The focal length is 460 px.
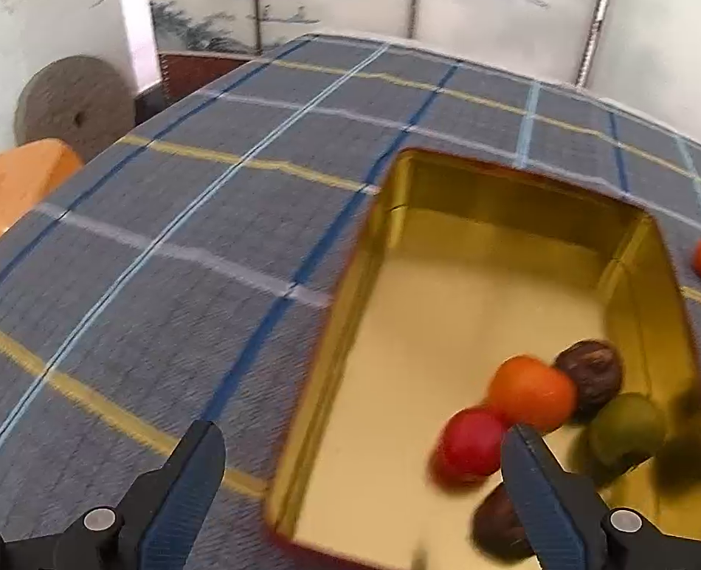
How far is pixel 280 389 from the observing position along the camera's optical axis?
0.21m

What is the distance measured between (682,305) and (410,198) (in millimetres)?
182

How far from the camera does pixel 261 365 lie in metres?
0.22

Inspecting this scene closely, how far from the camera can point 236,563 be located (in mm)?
155

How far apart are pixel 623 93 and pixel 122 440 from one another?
98.5 centimetres

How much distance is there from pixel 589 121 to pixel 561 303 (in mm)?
312

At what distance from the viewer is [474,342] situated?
23.3 centimetres

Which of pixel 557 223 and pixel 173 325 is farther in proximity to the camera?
pixel 557 223

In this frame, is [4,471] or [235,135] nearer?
[4,471]

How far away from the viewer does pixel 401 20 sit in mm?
1050

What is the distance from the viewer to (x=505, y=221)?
11.45 inches

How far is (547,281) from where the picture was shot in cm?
26.5

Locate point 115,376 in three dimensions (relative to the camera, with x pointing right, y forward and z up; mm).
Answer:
(-123, 211, -46)

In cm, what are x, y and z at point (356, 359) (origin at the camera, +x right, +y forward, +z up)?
(0.3, 22.3, -3.7)

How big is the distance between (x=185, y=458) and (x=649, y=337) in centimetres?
25.0

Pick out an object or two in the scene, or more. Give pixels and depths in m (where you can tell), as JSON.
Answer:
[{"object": "green fruit", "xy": [625, 427], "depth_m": 0.169}, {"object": "small red fruit", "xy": [466, 446], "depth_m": 0.168}, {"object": "desk", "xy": [101, 265], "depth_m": 0.266}, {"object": "gold tin", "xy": [359, 280]}]

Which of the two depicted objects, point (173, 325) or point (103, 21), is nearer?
point (173, 325)

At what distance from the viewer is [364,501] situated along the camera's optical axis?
0.17m
